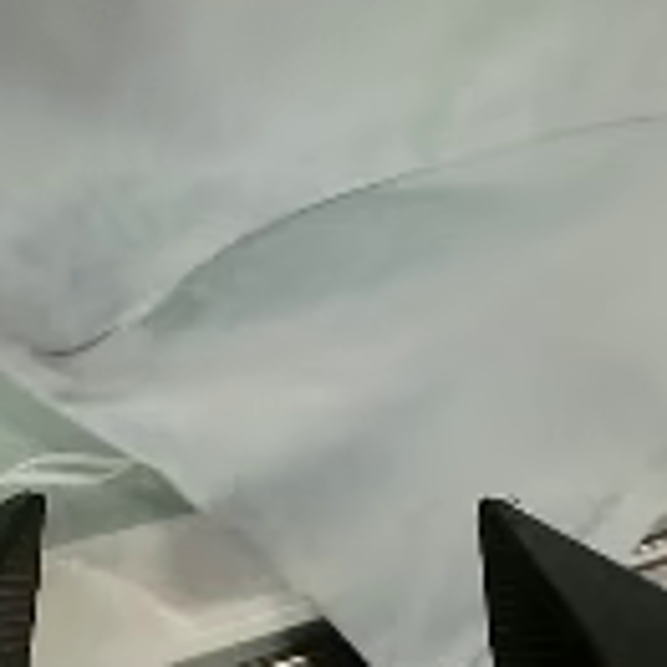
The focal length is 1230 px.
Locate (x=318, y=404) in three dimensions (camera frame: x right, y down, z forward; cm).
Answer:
(-0.3, 1.4, 23.3)

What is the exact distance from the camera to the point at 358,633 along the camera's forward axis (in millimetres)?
296

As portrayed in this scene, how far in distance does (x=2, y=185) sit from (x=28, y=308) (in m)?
0.023

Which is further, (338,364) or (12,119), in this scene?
(338,364)

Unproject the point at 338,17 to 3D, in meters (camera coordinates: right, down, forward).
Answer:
(0.001, -0.046, 0.180)

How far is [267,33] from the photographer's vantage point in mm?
175

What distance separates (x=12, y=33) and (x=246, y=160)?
1.76 inches

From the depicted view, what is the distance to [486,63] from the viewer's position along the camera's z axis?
0.201 meters

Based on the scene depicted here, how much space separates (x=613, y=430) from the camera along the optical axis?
30.3 centimetres

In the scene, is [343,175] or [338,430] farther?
[338,430]

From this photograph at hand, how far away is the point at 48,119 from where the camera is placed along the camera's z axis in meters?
0.165

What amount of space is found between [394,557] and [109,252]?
131 mm

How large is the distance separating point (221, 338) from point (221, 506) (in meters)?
0.043

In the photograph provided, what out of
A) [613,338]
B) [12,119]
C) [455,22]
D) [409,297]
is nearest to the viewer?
[12,119]

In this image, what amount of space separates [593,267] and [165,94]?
0.114m

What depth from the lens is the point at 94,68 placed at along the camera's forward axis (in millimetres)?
163

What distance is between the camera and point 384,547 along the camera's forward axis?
0.281 metres

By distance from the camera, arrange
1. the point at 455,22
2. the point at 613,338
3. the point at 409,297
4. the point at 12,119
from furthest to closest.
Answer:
the point at 613,338, the point at 409,297, the point at 455,22, the point at 12,119

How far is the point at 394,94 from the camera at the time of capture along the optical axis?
195mm

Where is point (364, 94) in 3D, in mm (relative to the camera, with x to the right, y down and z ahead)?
(5, -37, 191)

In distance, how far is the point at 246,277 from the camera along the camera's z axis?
203 millimetres

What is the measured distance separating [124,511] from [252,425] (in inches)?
1.12

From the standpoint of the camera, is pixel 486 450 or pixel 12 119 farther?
pixel 486 450
